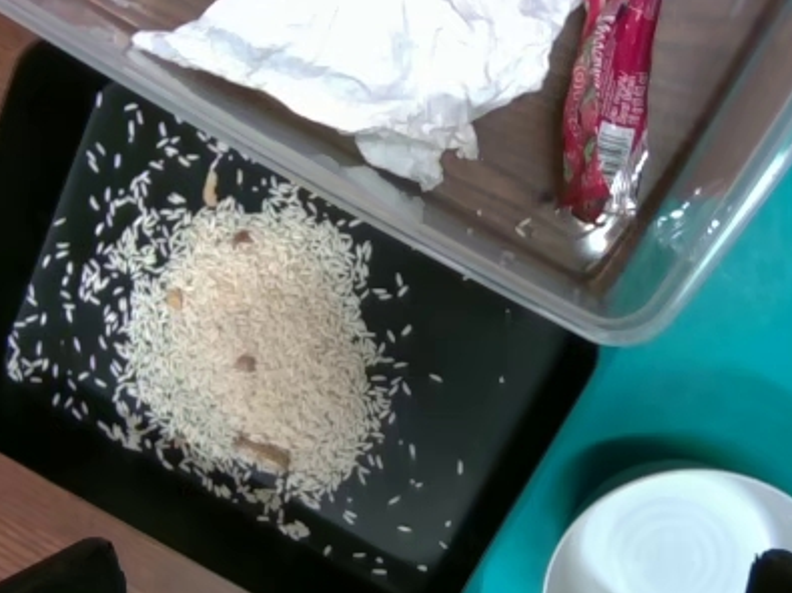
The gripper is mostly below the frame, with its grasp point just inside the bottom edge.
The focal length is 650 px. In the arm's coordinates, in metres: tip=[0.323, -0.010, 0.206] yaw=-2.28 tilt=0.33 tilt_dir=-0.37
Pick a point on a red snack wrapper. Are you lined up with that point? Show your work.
Red snack wrapper: pixel (606, 103)
Going straight down, the gripper lands at: (491, 347)
Offset right in the picture ≈ 0.042 m
Offset up in the picture ≈ 0.100 m
Picture right, in the arm's axes = (cos(yaw), sin(yaw)) = (cos(-2.28), sin(-2.28)) = (-0.651, -0.759)
Picture up, in the arm's axes = (-sin(yaw), cos(yaw)) = (0.759, -0.651)
Move = offset right · picture right + offset up · picture up = 0.042 · (-0.651, -0.759) + 0.100 · (0.759, -0.651) = (0.049, -0.097) m
Goal = tip + move = (0.323, -0.010) + (0.049, -0.097) = (0.372, -0.107) m
Length of the move = √(0.049² + (-0.097)²) = 0.109 m
Lined up (within 0.02 m)? 0.109 ≥ 0.02, so no
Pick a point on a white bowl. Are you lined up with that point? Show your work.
White bowl: pixel (660, 547)
Going straight down, the gripper lands at: (491, 347)
Offset right in the picture ≈ 0.082 m
Offset up in the picture ≈ -0.092 m
Picture right, in the arm's axes = (cos(yaw), sin(yaw)) = (cos(-2.28), sin(-2.28)) = (-0.651, -0.759)
Picture up, in the arm's axes = (-sin(yaw), cos(yaw)) = (0.759, -0.651)
Move = offset right · picture right + offset up · picture up = 0.082 · (-0.651, -0.759) + (-0.092) · (0.759, -0.651) = (-0.123, -0.002) m
Goal = tip + move = (0.323, -0.010) + (-0.123, -0.002) = (0.200, -0.012) m
Length of the move = √((-0.123)² + (-0.002)²) = 0.123 m
Lined up (within 0.02 m)? 0.123 ≥ 0.02, so no
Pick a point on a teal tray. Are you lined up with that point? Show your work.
Teal tray: pixel (776, 391)
Going straight down, the gripper lands at: (491, 347)
Offset right in the picture ≈ 0.129 m
Offset up in the picture ≈ -0.016 m
Picture right, in the arm's axes = (cos(yaw), sin(yaw)) = (cos(-2.28), sin(-2.28)) = (-0.651, -0.759)
Picture up, in the arm's axes = (-sin(yaw), cos(yaw)) = (0.759, -0.651)
Move = offset right · picture right + offset up · picture up = 0.129 · (-0.651, -0.759) + (-0.016) · (0.759, -0.651) = (-0.096, -0.087) m
Goal = tip + move = (0.323, -0.010) + (-0.096, -0.087) = (0.227, -0.097) m
Length of the move = √((-0.096)² + (-0.087)²) = 0.130 m
Lined up (within 0.02 m)? 0.130 ≥ 0.02, so no
